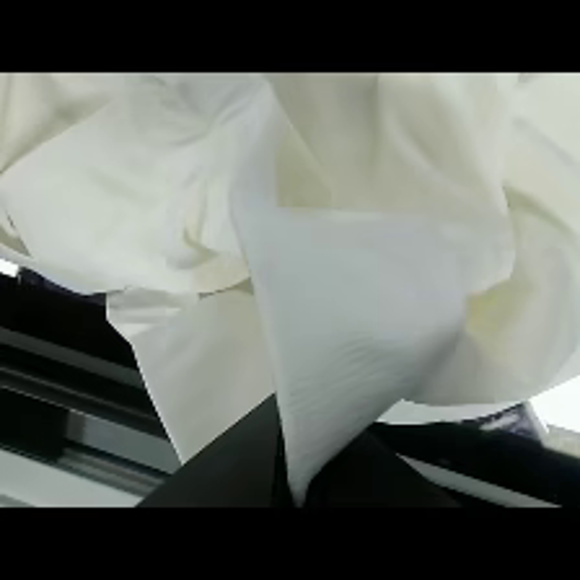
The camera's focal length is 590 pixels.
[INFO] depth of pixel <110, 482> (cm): 42.5
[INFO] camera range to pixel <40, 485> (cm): 43.8
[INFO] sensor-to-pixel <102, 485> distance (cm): 42.6
